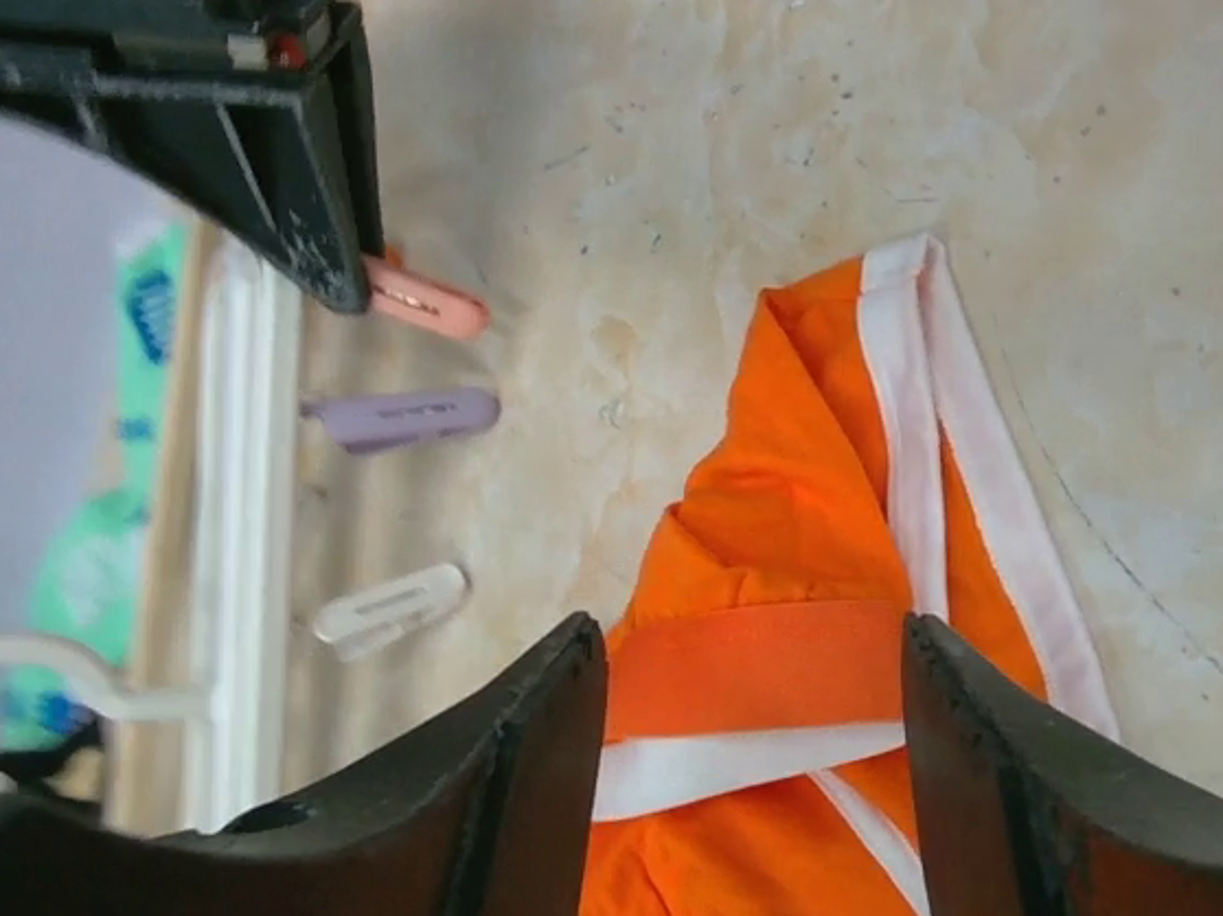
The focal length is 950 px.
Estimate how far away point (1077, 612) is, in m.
0.218
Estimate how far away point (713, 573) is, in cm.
24.6
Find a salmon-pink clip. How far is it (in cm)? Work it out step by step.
Pixel: (417, 301)
Opposite edges: (371, 280), (484, 329)
Apparent size = √((484 − 371)² + (329 − 280)²) = 123 px
True size ≈ 4.0 cm
Depth = focal length × true size / apparent size = 950 × 4.0 / 123 = 30.9 cm
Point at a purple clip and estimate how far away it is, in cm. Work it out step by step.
Pixel: (371, 421)
Opposite edges: (325, 429), (497, 411)
Apparent size = √((497 − 325)² + (429 − 411)²) = 173 px
True size ≈ 6.0 cm
Depth = focal length × true size / apparent size = 950 × 6.0 / 173 = 32.9 cm
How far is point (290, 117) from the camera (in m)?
0.263
